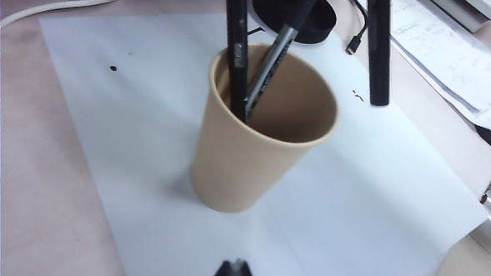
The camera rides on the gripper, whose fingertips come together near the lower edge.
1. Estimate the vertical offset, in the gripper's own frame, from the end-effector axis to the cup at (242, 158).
Down: 0.033m
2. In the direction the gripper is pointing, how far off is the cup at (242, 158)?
Approximately 0.099m
